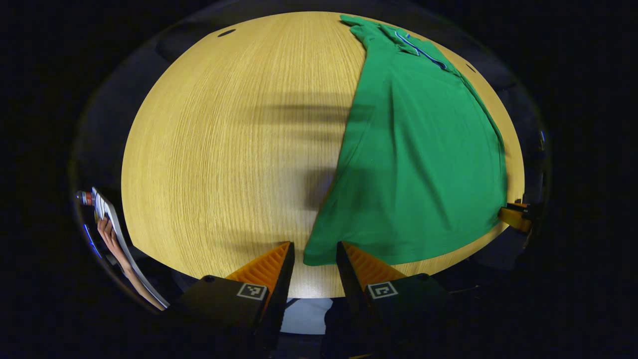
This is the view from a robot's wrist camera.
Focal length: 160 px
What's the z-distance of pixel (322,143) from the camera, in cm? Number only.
15.8
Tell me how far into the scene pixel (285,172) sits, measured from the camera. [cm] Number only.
15.6
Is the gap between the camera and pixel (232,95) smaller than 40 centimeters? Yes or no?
yes
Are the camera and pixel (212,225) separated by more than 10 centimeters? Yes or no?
yes
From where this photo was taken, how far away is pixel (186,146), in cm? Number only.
15.2
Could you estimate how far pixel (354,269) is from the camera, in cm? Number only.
9.3
